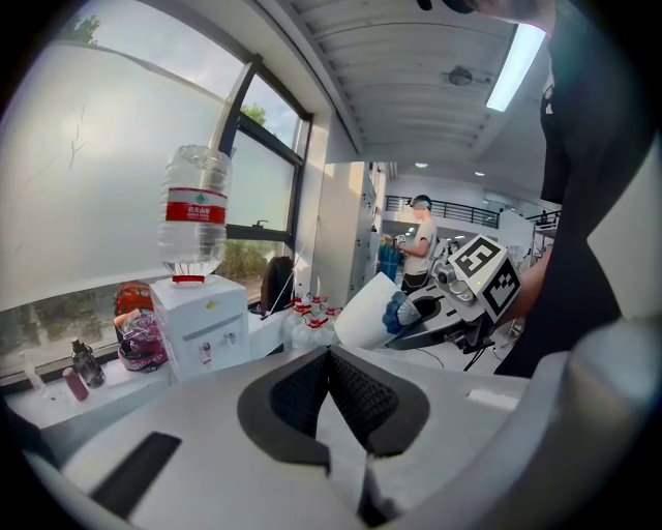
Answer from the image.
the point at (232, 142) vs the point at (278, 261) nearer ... the point at (232, 142)
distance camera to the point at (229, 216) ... 1.01m
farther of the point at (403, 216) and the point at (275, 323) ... the point at (403, 216)
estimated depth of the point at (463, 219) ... 5.36m
